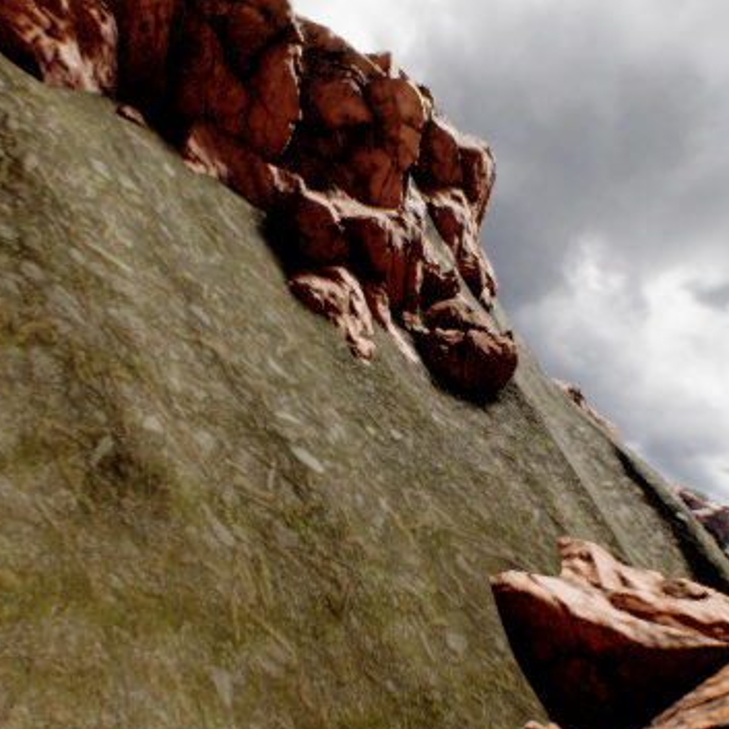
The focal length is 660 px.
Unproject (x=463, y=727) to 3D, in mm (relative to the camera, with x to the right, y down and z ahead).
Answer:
(3126, 11453, 19586)

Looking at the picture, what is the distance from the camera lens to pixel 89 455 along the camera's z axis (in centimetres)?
1674

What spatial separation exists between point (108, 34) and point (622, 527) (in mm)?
49363

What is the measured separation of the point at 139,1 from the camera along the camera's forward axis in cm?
3536

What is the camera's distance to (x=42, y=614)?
12880 mm

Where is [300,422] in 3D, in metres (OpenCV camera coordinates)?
(-2.49, 2.42, 26.36)

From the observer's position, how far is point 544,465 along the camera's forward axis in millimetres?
41179

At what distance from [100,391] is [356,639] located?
10.4 metres

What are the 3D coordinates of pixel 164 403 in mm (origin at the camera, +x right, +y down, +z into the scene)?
(-5947, 1277, 20101)

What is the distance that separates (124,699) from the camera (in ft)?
42.7

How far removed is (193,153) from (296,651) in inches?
1069

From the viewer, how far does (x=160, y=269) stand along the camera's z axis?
2584cm

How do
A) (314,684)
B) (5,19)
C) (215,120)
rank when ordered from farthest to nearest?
(215,120) → (5,19) → (314,684)

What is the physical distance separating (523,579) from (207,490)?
14908 mm

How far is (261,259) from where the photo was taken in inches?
1407

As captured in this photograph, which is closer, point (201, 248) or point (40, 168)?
point (40, 168)

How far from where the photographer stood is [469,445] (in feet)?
122

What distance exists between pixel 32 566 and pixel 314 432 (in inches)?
557

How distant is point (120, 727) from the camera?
41.0 ft

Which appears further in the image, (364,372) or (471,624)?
(364,372)

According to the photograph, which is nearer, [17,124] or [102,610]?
[102,610]

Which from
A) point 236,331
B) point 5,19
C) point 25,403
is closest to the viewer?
point 25,403

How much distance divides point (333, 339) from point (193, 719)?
76.7ft
